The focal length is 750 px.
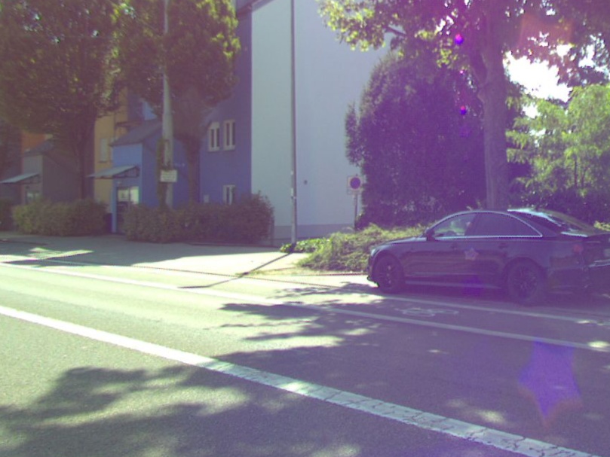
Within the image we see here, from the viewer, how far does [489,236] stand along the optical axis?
11.7 meters

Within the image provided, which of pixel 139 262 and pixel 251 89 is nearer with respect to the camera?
pixel 139 262

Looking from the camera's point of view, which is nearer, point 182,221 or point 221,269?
point 221,269

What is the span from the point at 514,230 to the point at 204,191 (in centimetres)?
2350

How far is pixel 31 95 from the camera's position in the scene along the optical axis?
118 ft

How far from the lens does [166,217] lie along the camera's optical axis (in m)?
29.2

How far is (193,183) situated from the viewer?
102ft

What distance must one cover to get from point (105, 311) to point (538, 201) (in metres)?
11.2

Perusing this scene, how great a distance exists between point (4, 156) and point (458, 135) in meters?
34.6

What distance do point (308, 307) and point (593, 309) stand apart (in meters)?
4.26

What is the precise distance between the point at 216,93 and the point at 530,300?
65.2 ft

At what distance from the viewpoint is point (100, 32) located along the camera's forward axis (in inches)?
1431

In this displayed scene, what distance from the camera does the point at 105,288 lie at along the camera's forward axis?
587 inches

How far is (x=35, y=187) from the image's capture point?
43.5 m

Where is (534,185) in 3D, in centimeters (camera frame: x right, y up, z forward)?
(582, 104, 1851)

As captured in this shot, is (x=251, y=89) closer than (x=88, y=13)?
Yes

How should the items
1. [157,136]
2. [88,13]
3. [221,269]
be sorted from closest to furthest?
[221,269]
[157,136]
[88,13]

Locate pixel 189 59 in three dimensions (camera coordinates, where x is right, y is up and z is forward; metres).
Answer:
(-4.00, 5.95, 28.06)

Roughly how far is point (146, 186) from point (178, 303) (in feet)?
73.2

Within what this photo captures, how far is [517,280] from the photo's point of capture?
11.0m

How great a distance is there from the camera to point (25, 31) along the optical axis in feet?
121

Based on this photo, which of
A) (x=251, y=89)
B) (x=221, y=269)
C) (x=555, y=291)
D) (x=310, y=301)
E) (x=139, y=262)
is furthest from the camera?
(x=251, y=89)

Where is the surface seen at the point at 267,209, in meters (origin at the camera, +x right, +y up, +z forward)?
(-1.42, 0.78, 31.60)
